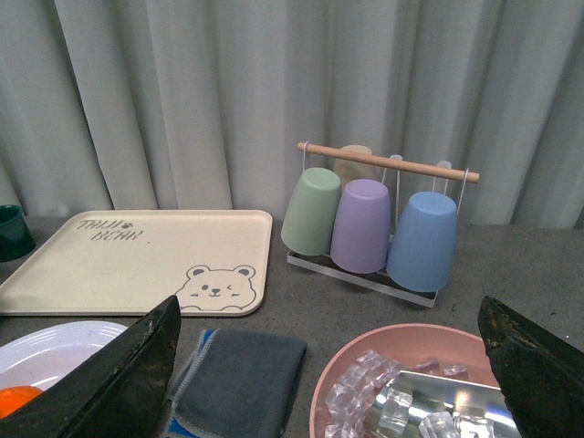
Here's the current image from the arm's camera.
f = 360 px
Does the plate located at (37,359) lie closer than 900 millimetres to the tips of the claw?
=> Yes.
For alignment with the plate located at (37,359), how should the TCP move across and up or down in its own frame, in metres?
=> In the gripper's frame, pointing the fingers straight at the plate located at (37,359) calls for a shift of 0.290 metres left and 0.260 metres down.
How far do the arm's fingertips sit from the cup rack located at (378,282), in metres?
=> I estimate 0.432 metres.
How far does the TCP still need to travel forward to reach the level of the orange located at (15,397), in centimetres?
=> 12.2 centimetres more.
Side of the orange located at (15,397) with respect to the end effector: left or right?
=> From what I can see, left.
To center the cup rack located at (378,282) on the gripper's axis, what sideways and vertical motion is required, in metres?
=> The gripper should go 0.112 metres right and 0.259 metres down.
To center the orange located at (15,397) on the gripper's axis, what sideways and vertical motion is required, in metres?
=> To center the orange located at (15,397) on the tool axis, the gripper moves 0.253 metres left and 0.222 metres down.
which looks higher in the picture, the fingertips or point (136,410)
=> In the picture, the fingertips appear higher than point (136,410).
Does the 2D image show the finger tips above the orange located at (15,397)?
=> Yes.
